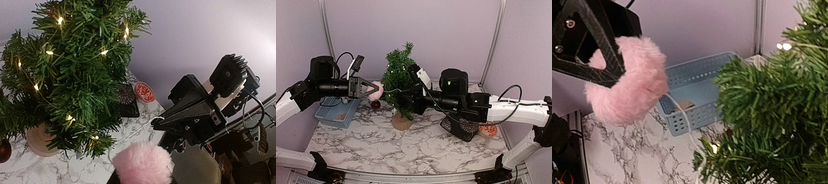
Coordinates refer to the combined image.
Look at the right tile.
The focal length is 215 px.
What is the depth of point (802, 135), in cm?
14.4
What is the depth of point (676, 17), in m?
0.66
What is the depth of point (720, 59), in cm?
70.8
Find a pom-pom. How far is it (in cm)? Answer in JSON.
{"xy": [629, 87], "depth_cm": 11.4}
